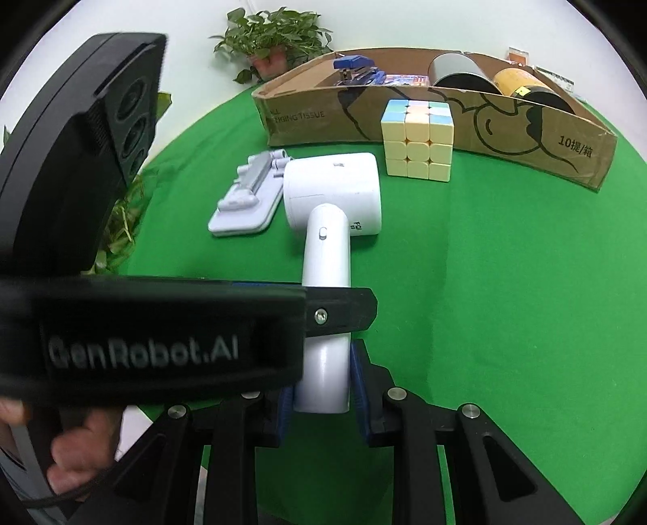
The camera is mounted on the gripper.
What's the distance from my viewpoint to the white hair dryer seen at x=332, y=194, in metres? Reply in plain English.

The z-distance from the camera to the white hair dryer seen at x=332, y=194 is 0.151 m.

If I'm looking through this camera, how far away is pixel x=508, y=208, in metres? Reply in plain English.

The depth at pixel x=508, y=208 is 0.183 m.

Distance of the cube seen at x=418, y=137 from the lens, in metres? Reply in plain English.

The depth at the cube seen at x=418, y=137 is 0.190 m.

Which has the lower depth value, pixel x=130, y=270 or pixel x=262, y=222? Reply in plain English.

Of pixel x=130, y=270 and pixel x=262, y=222, the camera is closer to pixel x=262, y=222.

